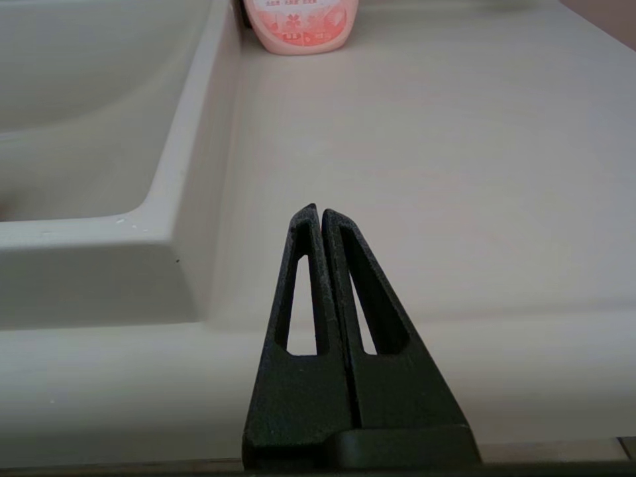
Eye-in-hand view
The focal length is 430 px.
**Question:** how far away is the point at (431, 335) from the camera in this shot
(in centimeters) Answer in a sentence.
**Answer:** The z-distance from the camera to the point at (431, 335) is 19.6 cm.

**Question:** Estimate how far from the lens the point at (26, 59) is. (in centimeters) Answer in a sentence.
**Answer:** From the lens, the point at (26, 59) is about 39.0 cm away.

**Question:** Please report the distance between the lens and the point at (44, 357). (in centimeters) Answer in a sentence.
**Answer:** Along the camera's viewing axis, the point at (44, 357) is 18.1 cm out.

